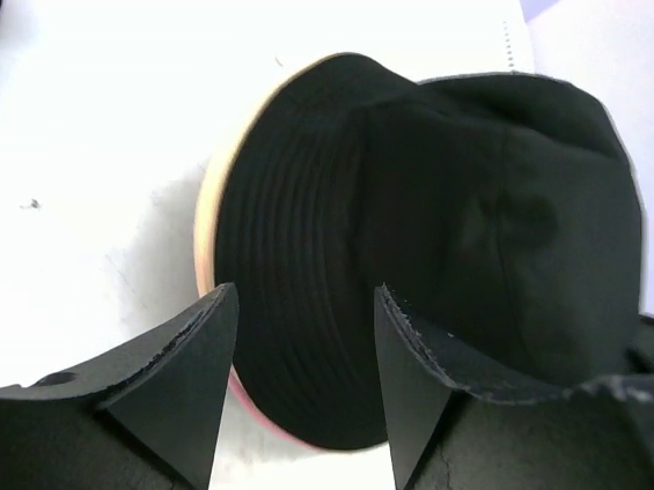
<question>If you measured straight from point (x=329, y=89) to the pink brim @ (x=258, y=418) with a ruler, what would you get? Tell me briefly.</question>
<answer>The straight-line distance between point (x=329, y=89) and the pink brim @ (x=258, y=418) is 19.3cm.</answer>
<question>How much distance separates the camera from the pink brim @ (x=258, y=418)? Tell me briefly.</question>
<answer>The z-distance from the camera to the pink brim @ (x=258, y=418) is 25.4cm.</answer>
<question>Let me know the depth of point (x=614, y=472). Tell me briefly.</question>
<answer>From the lens, point (x=614, y=472) is about 3.3cm away.</answer>
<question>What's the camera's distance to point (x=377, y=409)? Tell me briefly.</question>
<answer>The distance between the lens and point (x=377, y=409) is 26.8cm.</answer>
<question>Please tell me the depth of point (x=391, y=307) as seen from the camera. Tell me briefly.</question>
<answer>Point (x=391, y=307) sits 12.0cm from the camera.</answer>
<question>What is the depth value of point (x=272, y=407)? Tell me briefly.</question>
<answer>Looking through the camera, point (x=272, y=407) is about 24.8cm away.</answer>
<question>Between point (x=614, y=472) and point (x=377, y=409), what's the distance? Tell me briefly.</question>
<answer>The real-world distance between point (x=614, y=472) and point (x=377, y=409) is approximately 24.9cm.</answer>
